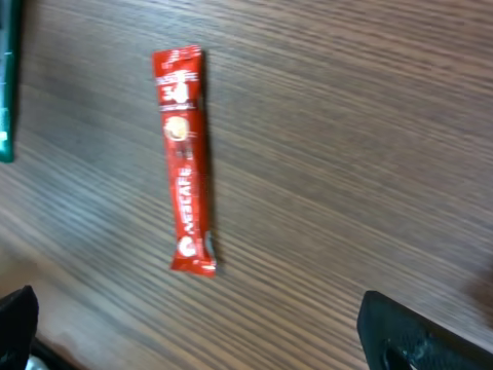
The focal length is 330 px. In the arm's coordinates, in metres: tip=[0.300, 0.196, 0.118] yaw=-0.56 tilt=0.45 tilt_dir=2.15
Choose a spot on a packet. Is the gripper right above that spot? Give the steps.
Packet: at (177, 62)
Spot straight below the gripper: (282, 194)
Offset right in the picture ~ -0.068 m
Offset up in the picture ~ 0.081 m
Picture right, in the arm's axes = (cos(yaw), sin(yaw)) = (cos(-0.56), sin(-0.56)) = (0.847, -0.531)
Picture up, in the arm's axes = (-sin(yaw), cos(yaw)) = (0.531, 0.847)
Move = offset right * picture right + offset up * picture up = -0.068 * (0.847, -0.531) + 0.081 * (0.531, 0.847) = (-0.015, 0.105) m
Goal = tip + move = (0.300, 0.196) + (-0.015, 0.105) = (0.285, 0.301) m
Length of the move = sqrt((-0.015)**2 + 0.105**2) = 0.106 m
Lined up (within 0.02 m)? 0.106 >= 0.02, so no
